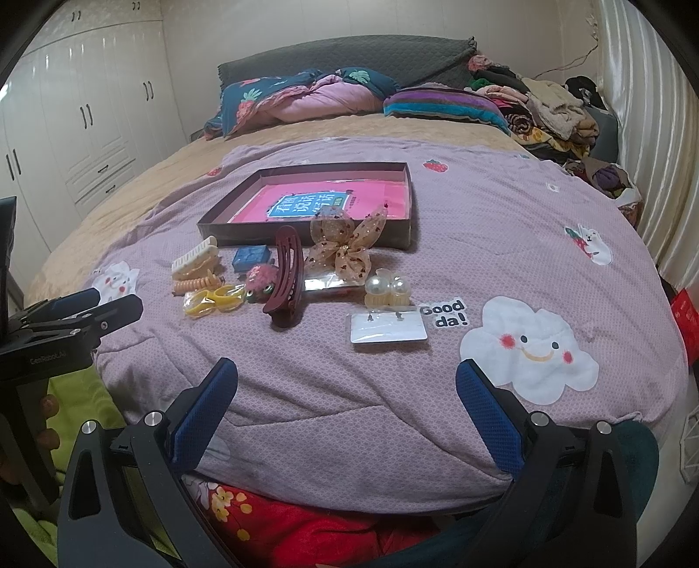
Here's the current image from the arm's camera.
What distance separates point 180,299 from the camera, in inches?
11.6 inches
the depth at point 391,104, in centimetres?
108.1 centimetres
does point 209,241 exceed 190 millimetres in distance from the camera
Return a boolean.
True
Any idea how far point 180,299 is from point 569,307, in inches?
18.2 inches
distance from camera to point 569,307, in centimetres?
22.1 centimetres
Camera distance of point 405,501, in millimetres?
179 millimetres
